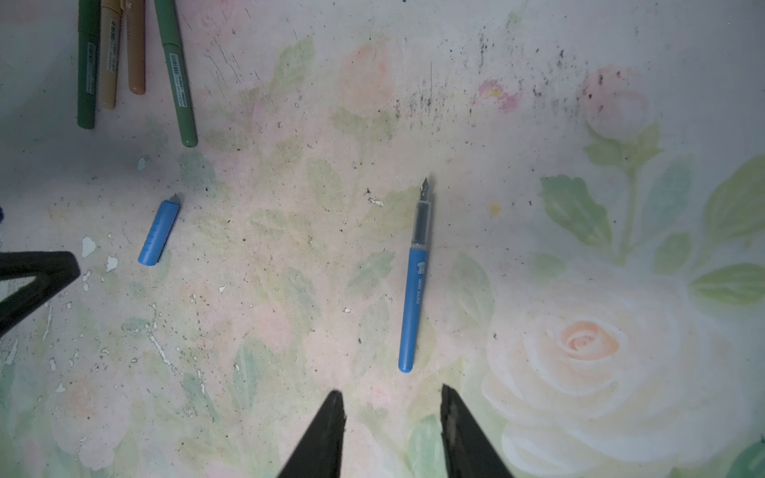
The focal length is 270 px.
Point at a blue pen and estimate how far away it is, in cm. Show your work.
Pixel: (411, 298)
Endpoints: (407, 372), (426, 178)
Size in pixels = sqrt((426 - 407)^2 + (372 - 178)^2) = 195 px
Actual size ≈ 12.8 cm
Depth = focal length * actual size / size in pixels = 270 * 12.8 / 195 = 17.7 cm
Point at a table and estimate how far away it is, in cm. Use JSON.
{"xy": [579, 123], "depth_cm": 16.8}
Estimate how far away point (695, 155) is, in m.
0.155
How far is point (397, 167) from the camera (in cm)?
19.4
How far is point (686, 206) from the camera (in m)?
0.156
